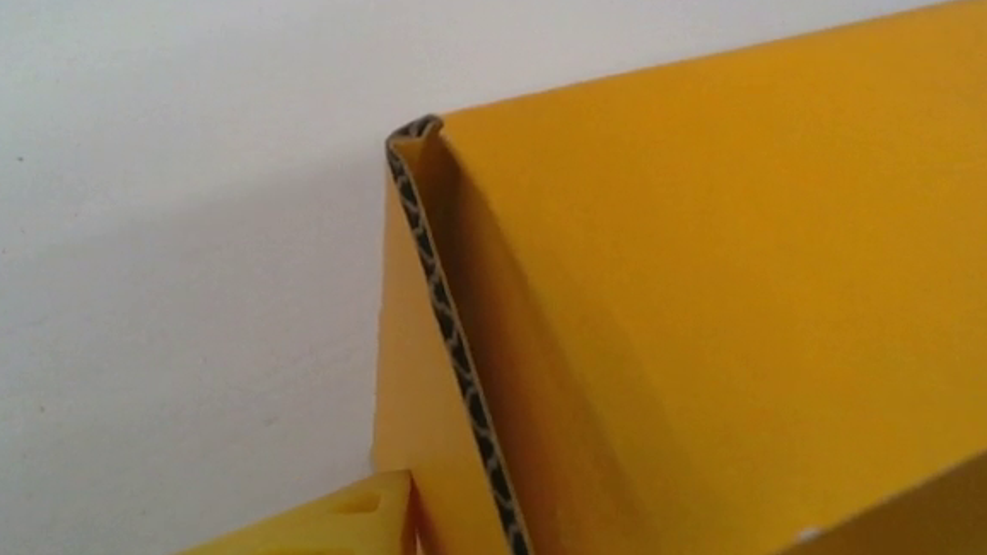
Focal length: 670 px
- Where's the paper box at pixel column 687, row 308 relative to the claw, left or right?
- Right
